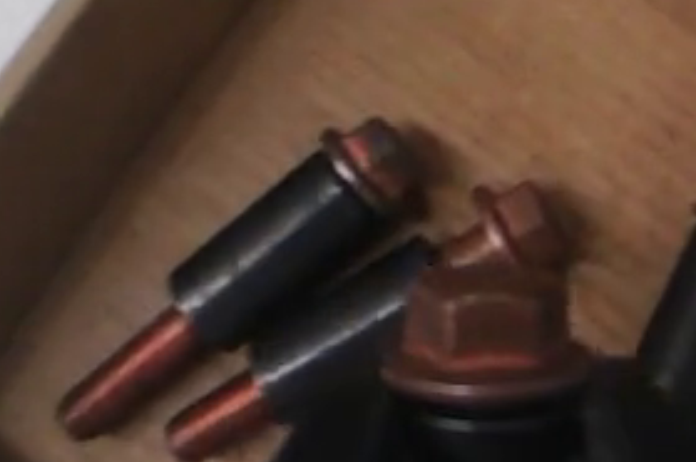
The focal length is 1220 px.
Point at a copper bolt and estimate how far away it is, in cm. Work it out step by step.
Position in the image: (485, 341)
Endpoints: (403, 335), (570, 335)
Size in the image = 570 - 403 = 167 px
True size ≈ 1.5 cm
Distance from the camera = focal length · true size / size in the image = 1220 · 1.5 / 167 = 11.0 cm
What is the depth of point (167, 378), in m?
0.221
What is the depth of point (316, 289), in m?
0.217
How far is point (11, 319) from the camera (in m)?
0.226
